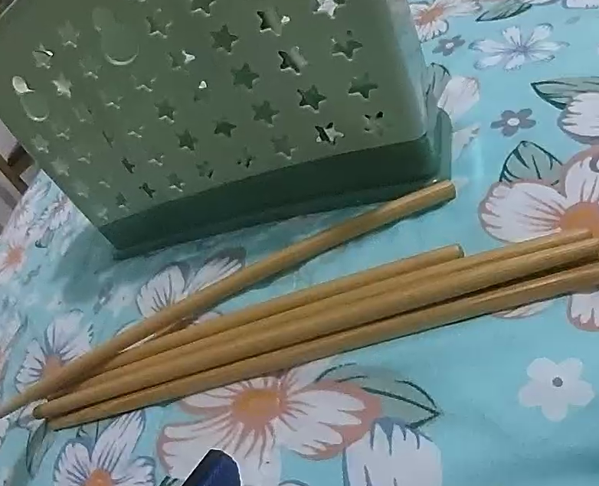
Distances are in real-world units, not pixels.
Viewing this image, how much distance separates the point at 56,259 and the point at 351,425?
0.24m

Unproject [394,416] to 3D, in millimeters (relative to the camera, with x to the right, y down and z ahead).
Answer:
(23, 45, 114)

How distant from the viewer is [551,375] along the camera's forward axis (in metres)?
0.10

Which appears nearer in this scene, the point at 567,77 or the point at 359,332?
the point at 359,332

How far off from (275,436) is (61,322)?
0.16 metres

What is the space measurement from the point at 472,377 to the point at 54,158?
20.5 cm

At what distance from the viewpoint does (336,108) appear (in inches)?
6.22

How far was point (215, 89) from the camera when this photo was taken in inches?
6.38

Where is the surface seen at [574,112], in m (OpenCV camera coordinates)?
(0.103, -0.056, 0.159)

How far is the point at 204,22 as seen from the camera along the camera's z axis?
14.1 cm

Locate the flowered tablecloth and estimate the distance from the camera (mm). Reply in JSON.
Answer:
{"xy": [572, 405], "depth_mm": 93}

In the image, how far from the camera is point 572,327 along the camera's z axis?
106mm

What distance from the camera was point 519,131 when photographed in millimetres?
165

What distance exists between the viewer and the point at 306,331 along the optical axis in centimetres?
13.9

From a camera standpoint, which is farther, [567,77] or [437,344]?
[567,77]

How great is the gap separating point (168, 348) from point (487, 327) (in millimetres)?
112

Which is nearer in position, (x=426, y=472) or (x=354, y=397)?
(x=426, y=472)

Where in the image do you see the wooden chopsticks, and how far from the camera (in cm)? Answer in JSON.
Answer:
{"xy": [327, 321], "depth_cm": 13.7}

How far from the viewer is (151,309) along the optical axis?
19.3 cm
